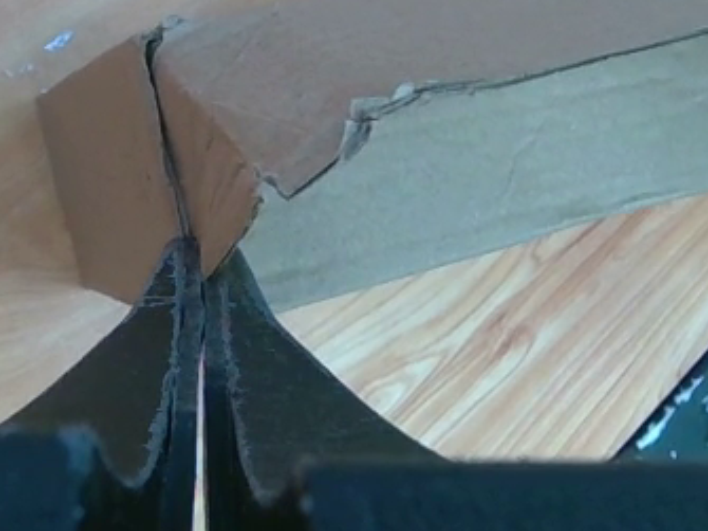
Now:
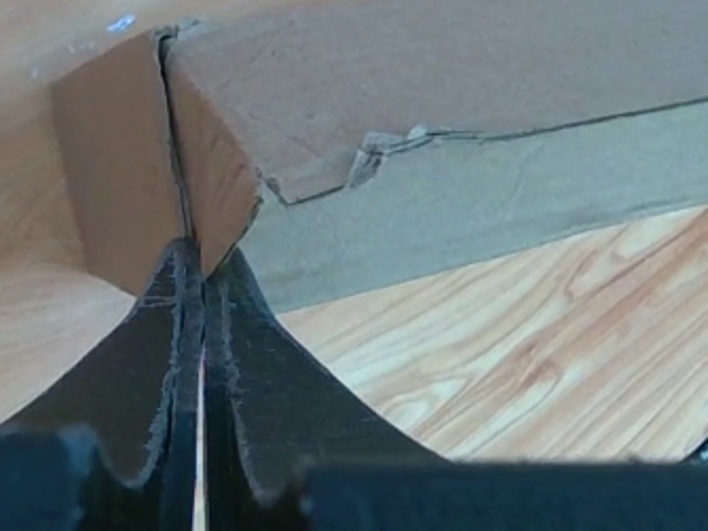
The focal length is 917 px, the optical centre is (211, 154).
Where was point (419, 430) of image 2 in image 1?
[398, 412]
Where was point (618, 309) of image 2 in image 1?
[585, 267]
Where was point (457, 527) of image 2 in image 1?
on the gripper
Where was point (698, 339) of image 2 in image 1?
[666, 286]
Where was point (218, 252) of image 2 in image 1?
on the gripper
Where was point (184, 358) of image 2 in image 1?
on the gripper
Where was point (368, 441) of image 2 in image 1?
on the gripper
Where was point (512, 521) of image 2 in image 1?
on the gripper
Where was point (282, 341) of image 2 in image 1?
on the gripper
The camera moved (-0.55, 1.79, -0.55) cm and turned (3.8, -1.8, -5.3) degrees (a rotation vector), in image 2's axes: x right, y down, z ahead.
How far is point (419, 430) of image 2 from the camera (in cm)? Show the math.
Match in image 1: (398, 412)
Lens distortion: small
With the camera's turn undone = (398, 412) rotated by (-3.8, 1.8, 5.3) degrees = (404, 499)
Parallax in y = 499 - 430 = 69 px
Pixels from centre = 499 - 154 = 345 px
Depth = (focal length × move down - pixels from centre × move ahead) / parallax = (917 × 1.79 - 345 × (-0.55)) / 69 = (1641.43 - (-189.75)) / 69 = 1831.18 / 69 = 26.5 cm
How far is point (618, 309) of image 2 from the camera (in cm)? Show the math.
Match in image 1: (585, 267)
Lens distortion: small
With the camera's turn undone = (585, 267) rotated by (-3.8, 1.8, 5.3) degrees = (608, 368)
Parallax in y = 368 - 309 = 59 px
Pixels from centre = 368 - 154 = 214 px
Depth = (focal length × move down - pixels from centre × move ahead) / parallax = (917 × 1.79 - 214 × (-0.55)) / 59 = (1641.43 - (-117.7)) / 59 = 1759.13 / 59 = 29.8 cm
